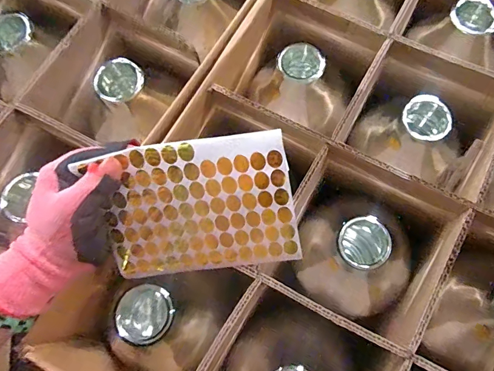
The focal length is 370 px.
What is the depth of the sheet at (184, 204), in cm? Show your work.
Endpoints: (69, 172), (284, 147)
True size: about 17.6 cm
Apparent size = sqrt((284 - 69)^2 + (172 - 147)^2) = 216 px
Distance = focal length * true size / apparent size = 370 * 17.6 / 216 = 30.1 cm
